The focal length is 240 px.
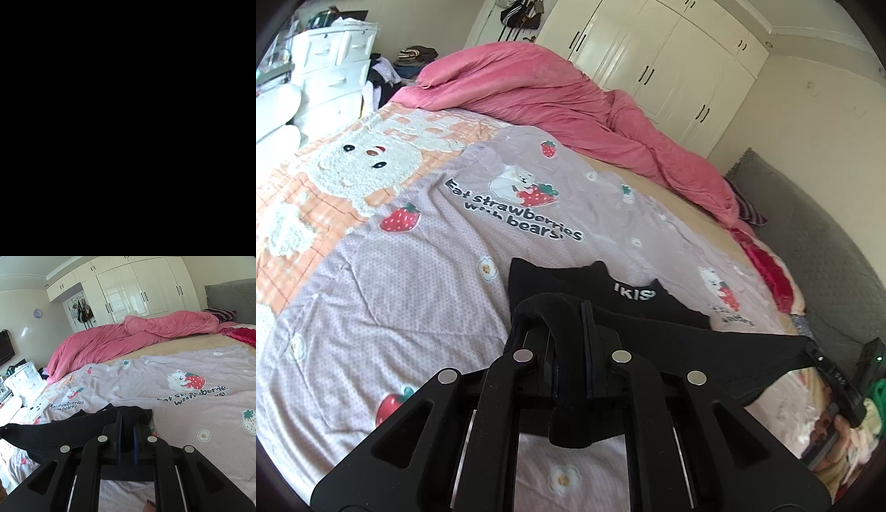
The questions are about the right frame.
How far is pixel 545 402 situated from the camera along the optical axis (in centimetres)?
6.5

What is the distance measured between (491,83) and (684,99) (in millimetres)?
2429

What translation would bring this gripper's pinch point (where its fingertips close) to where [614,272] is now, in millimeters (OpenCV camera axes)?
(81, 4, 303)

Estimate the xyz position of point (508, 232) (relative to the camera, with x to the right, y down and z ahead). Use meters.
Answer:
(-0.100, -0.030, 0.379)

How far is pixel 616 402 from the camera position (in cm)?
6.4

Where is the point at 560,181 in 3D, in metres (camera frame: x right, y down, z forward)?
(-0.026, -0.170, 0.576)

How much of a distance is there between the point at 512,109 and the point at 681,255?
2.557ft

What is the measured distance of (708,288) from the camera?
579 millimetres

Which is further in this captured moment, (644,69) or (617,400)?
(644,69)

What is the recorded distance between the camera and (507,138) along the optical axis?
65.2cm

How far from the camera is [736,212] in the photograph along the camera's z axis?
122.8 centimetres

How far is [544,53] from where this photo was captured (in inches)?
26.35

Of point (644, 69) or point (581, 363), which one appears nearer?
point (581, 363)

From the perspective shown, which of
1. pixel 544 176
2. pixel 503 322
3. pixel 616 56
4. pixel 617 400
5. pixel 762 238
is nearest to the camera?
pixel 617 400

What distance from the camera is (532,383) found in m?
0.07

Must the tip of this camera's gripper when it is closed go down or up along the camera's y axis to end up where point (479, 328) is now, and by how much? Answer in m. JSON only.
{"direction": "down", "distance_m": 0.051}

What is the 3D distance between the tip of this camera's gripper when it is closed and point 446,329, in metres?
0.17

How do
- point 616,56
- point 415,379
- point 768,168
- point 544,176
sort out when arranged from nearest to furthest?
point 415,379
point 544,176
point 768,168
point 616,56

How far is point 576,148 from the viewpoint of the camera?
91.4 centimetres

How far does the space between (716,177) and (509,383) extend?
4.698 feet

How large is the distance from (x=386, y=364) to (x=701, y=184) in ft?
4.47

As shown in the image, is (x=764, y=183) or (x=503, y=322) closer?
(x=503, y=322)

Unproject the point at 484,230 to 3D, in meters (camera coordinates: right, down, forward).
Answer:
(-0.133, -0.032, 0.358)

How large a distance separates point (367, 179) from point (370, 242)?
175 millimetres

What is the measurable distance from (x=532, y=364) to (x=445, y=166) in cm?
47.6

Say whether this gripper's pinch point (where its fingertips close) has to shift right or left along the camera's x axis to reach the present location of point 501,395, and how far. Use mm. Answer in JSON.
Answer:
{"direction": "left", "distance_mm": 19}

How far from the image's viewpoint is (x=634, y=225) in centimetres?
60.1
